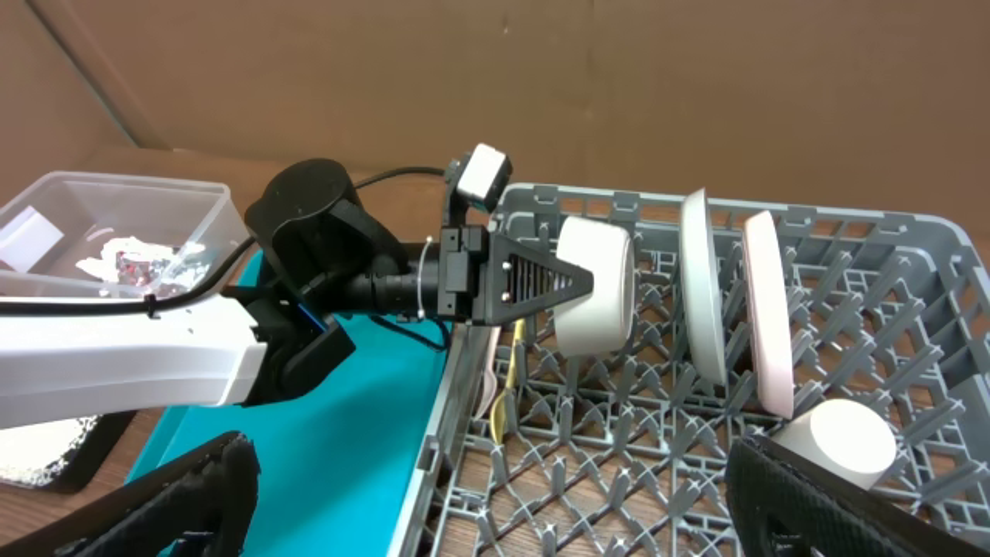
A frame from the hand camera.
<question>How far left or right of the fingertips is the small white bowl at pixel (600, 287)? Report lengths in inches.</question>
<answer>3.0 to the right</answer>
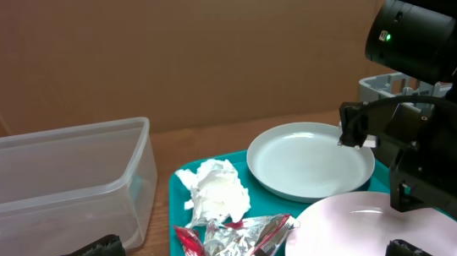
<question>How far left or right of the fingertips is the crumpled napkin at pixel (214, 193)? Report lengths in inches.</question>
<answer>2.0 to the left</answer>
